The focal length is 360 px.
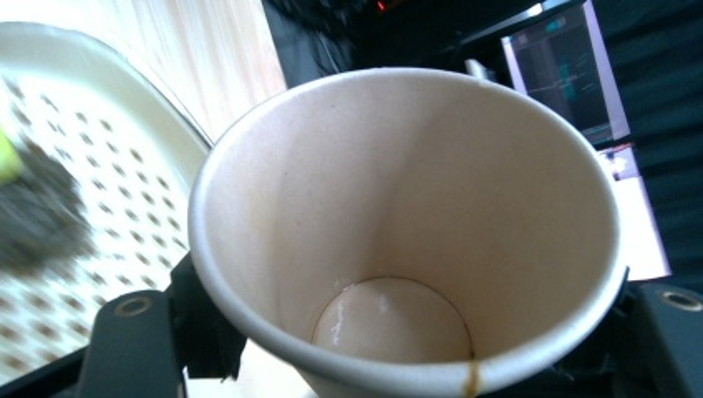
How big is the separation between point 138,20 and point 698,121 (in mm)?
2147

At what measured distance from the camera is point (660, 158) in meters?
1.654

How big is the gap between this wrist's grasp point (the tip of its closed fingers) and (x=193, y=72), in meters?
0.320

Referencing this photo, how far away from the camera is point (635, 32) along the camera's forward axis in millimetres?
1591

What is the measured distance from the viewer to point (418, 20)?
177.7 centimetres

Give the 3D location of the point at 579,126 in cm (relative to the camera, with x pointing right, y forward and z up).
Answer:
(104.2, 163.1, 32.7)

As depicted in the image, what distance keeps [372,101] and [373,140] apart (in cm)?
1.4

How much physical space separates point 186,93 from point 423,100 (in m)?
0.302

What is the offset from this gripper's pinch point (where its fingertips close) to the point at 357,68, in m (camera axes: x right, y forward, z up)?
(0.025, 1.763, 0.683)

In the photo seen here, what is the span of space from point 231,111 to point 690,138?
205.8cm

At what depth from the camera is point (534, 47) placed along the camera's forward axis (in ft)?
5.317

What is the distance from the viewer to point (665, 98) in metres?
1.606

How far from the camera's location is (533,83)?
5.431ft

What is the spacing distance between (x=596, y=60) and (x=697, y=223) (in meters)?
0.895

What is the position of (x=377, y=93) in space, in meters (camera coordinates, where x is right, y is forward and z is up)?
(0.008, 0.109, 0.032)

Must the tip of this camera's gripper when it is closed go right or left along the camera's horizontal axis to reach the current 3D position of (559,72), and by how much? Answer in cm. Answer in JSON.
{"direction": "right", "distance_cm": 93.1}

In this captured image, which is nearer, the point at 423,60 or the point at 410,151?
the point at 410,151

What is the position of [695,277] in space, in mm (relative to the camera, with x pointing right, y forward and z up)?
(1634, 1699, -375)

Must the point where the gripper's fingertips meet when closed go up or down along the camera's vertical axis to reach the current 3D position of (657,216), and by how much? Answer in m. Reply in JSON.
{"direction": "down", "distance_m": 0.078}

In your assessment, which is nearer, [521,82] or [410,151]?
[410,151]

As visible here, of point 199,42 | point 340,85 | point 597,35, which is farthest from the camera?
point 597,35

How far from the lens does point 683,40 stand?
1548mm

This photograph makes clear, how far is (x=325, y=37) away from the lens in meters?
1.945

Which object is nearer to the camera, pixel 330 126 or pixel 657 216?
pixel 330 126

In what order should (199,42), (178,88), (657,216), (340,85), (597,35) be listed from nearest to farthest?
(340,85)
(178,88)
(199,42)
(597,35)
(657,216)

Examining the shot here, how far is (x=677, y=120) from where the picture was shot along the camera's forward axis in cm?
160.7

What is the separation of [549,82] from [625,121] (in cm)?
36.3
